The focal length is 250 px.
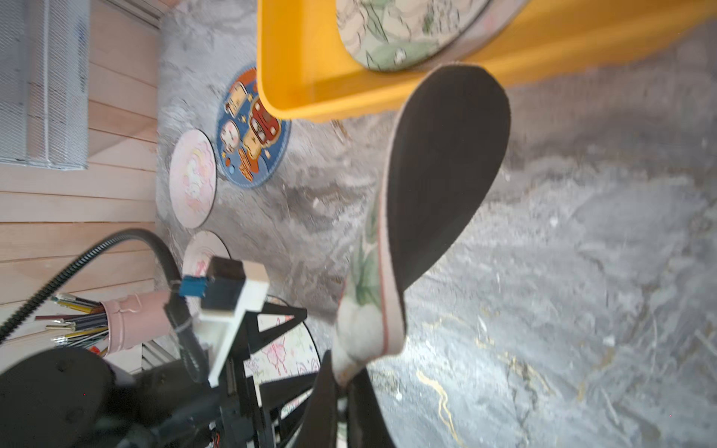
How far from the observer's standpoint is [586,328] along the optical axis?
191 millimetres

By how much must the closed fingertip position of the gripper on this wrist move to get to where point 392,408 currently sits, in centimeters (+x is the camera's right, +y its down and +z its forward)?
(5.1, 14.3, 18.1)

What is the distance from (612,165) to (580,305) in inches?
3.93

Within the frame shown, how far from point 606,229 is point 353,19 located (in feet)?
1.00

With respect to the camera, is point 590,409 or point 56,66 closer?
point 590,409

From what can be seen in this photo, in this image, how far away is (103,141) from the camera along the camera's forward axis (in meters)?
0.54

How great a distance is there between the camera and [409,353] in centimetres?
26.6

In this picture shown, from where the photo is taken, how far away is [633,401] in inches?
6.99

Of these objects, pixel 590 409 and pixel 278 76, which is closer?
pixel 590 409

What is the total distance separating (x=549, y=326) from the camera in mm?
202

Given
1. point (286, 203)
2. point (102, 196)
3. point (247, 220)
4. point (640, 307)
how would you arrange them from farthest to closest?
point (102, 196)
point (247, 220)
point (286, 203)
point (640, 307)

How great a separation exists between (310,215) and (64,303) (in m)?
0.45

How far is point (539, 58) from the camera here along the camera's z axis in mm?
153

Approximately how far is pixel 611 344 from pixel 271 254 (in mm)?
368

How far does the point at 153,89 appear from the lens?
596 millimetres

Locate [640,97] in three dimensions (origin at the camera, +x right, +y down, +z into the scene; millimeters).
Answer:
(205, -80, 174)

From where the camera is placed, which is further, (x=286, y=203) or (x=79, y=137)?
(x=79, y=137)

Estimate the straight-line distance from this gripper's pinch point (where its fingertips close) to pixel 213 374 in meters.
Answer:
0.17

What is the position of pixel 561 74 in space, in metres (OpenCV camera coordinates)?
(0.170, -0.107, 0.197)

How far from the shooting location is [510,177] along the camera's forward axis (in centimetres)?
21.6

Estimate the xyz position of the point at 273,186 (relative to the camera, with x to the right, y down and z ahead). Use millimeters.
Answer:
(-110, -49, 379)

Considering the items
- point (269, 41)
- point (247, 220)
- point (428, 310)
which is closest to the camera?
point (428, 310)

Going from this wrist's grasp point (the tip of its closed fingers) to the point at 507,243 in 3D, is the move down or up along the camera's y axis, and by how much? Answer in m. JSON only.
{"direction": "up", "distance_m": 0.033}

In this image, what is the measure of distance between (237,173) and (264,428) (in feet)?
1.12

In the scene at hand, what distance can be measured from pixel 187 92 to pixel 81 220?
330 mm

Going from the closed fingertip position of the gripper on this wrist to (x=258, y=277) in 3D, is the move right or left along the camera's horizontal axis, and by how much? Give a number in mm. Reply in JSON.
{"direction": "left", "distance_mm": 73}

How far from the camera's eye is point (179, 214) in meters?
0.54
